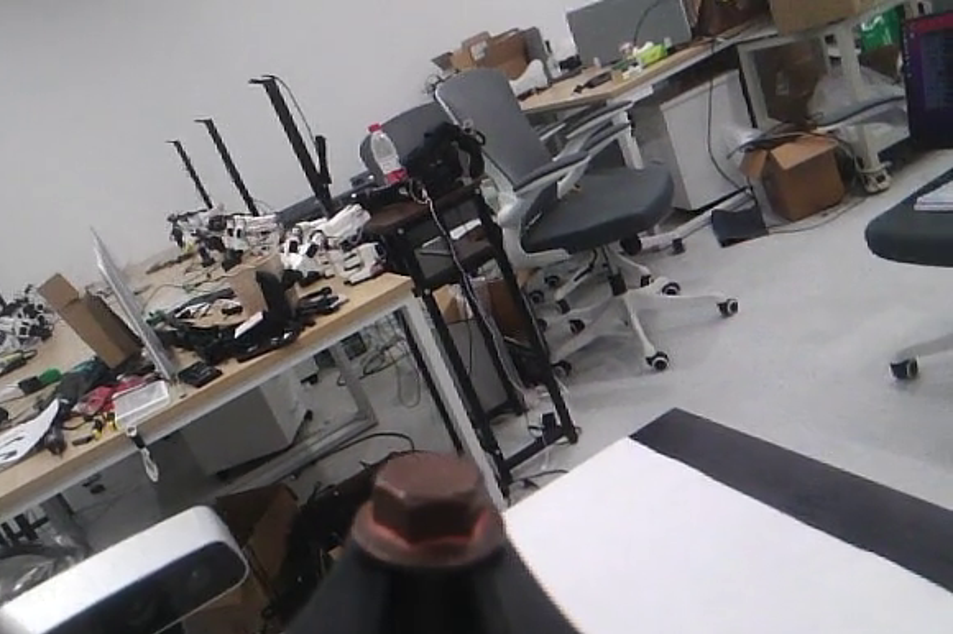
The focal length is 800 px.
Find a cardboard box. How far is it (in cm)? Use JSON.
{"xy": [86, 312], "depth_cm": 212.6}
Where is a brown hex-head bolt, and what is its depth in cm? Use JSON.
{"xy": [429, 516], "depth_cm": 9.9}
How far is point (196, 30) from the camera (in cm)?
404.4
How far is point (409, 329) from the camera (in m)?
2.09
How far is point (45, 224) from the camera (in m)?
4.03
